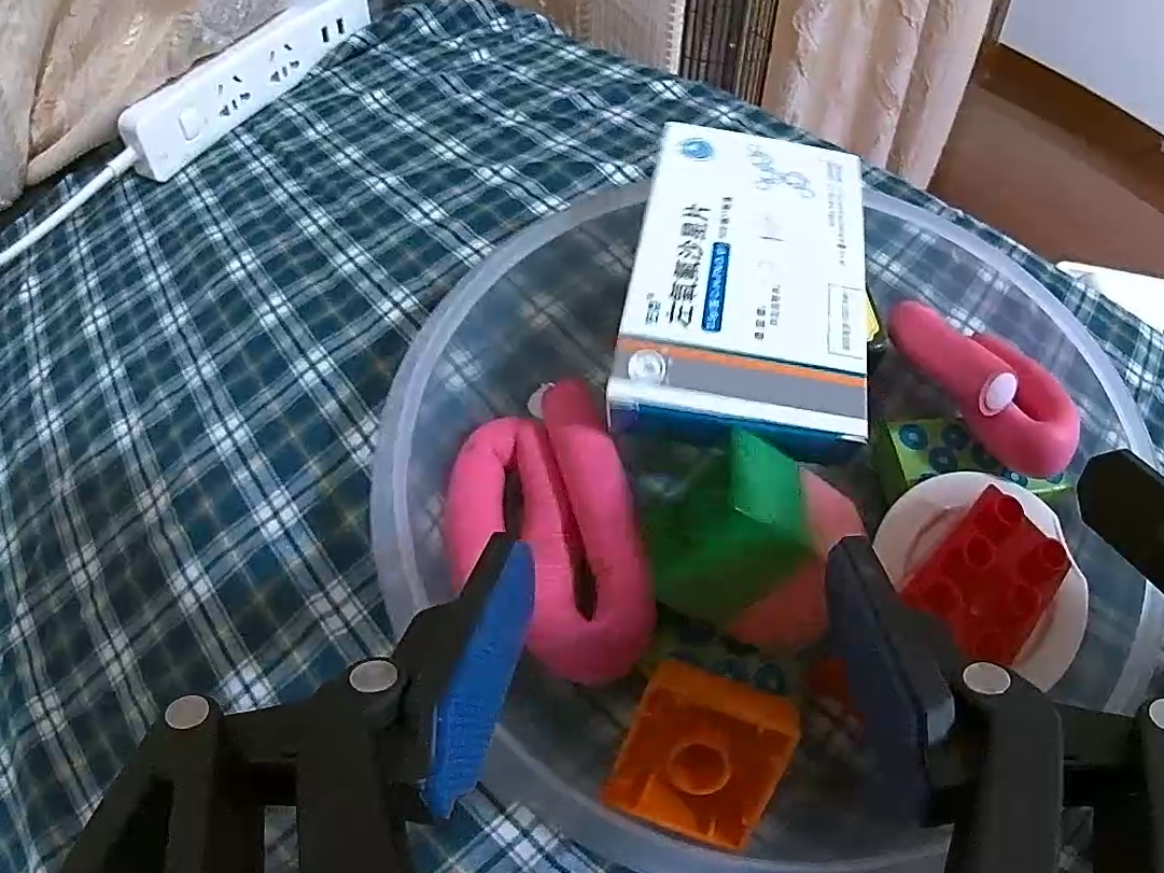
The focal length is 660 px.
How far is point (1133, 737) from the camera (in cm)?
6.1
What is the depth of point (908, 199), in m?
0.286
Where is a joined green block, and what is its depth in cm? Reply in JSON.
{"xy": [724, 546], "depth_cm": 13.1}
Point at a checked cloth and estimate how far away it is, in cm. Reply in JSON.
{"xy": [197, 356], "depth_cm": 20.6}
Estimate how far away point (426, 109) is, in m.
0.314
